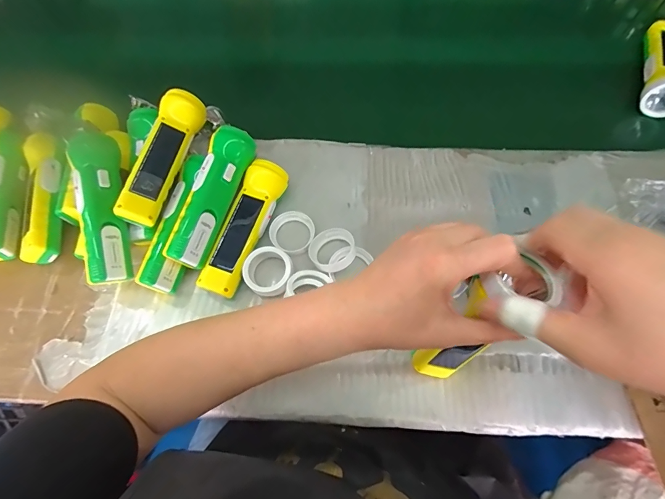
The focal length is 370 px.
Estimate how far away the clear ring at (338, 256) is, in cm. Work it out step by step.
Opposite edges: (308, 251), (355, 251)
True size ≈ 5.5 cm
Size in pixels = 355 − 308 = 47 px
Distance from the camera = focal length × true size / size in pixels = 370 × 5.5 / 47 = 43.3 cm
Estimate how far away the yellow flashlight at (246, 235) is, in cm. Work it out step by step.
Opposite edges: (274, 163), (211, 291)
True size ≈ 16.5 cm
Size in pixels = √((274 − 211)² + (291 − 163)²) = 143 px
Distance from the camera = focal length × true size / size in pixels = 370 × 16.5 / 143 = 42.7 cm
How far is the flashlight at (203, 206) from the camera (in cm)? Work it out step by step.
Opposite edges: (240, 129), (183, 264)
True size ≈ 16.4 cm
Size in pixels = √((240 − 183)² + (264 − 129)²) = 147 px
Distance from the camera = focal length × true size / size in pixels = 370 × 16.4 / 147 = 41.3 cm
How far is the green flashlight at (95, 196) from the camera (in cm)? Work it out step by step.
Opposite edges: (89, 130), (113, 282)
True size ≈ 16.9 cm
Size in pixels = √((113 − 89)² + (282 − 130)²) = 154 px
Distance from the camera = focal length × true size / size in pixels = 370 × 16.9 / 154 = 40.6 cm
